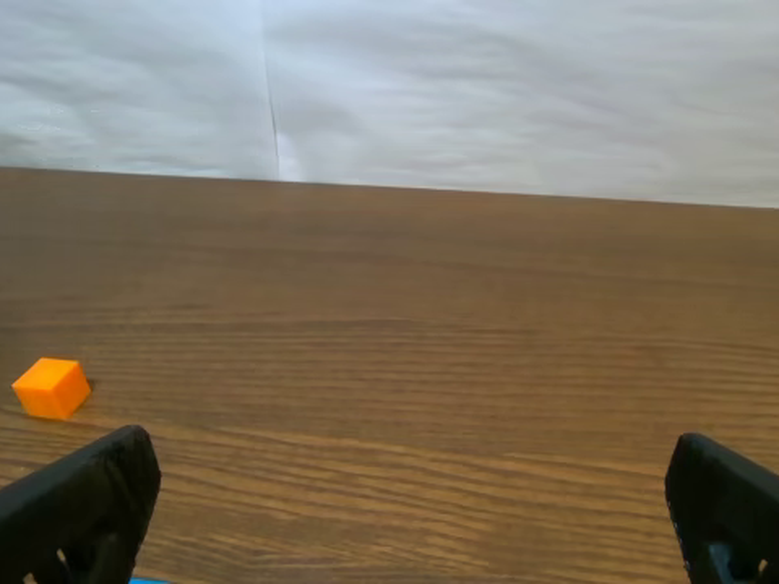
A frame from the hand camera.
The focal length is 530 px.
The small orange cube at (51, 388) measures 4.2 centimetres across.
